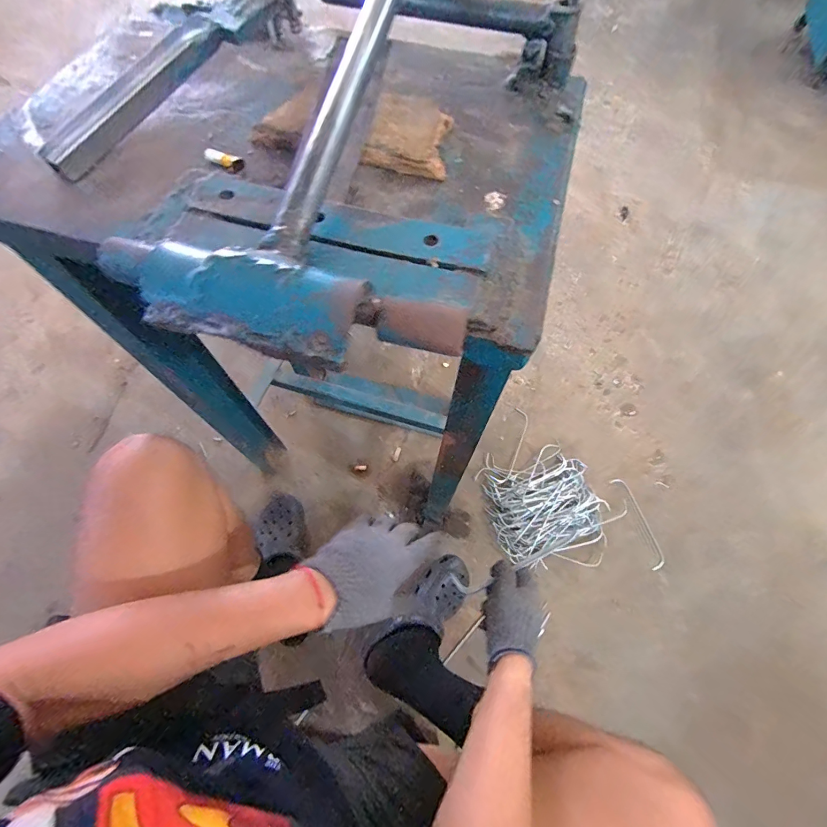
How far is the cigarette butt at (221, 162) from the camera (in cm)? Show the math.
Edge pixels: (203, 153), (244, 167)
Physical size ~ 3.1 cm
Size in the image = sqrt((244 - 203)**2 + (167 - 153)**2) = 43 px
Focal length ~ 410 px
Distance = focal length * physical size / size in the image = 410 * 3.1 / 43 = 29.6 cm
